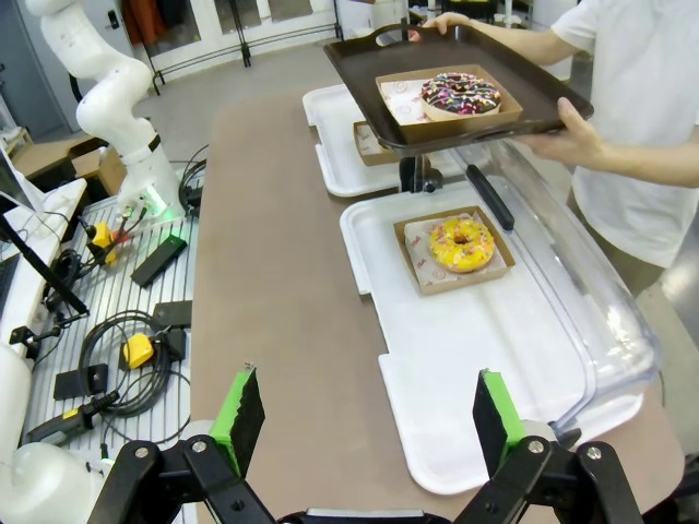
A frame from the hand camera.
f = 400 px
**Which has the larger depth value, the spot at (486,239) or the spot at (321,480)?**
the spot at (486,239)

**Given the spot at (161,63) and the spot at (276,214), return the one farther from the camera.**
the spot at (161,63)

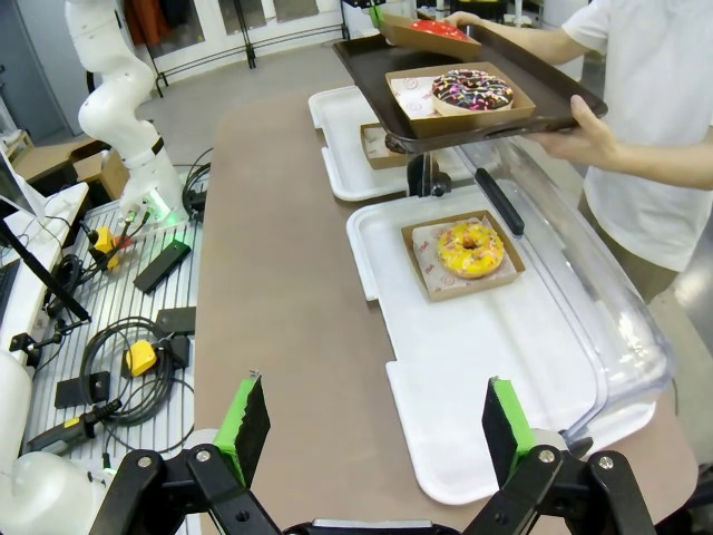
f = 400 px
**Which has the larger depth value, the spot at (511,154) or the spot at (176,224)?**
the spot at (176,224)

**Given the spot at (125,496) and the spot at (57,386), return the one farther from the camera.**
the spot at (57,386)

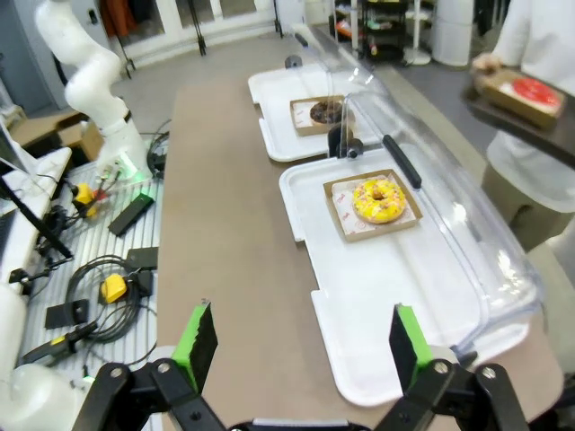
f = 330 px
**Which has the larger depth value, the spot at (504,289) or the spot at (139,42)?**
the spot at (139,42)

**Given the spot at (70,397) and the spot at (208,228), return the one farther from the camera.**
the spot at (208,228)

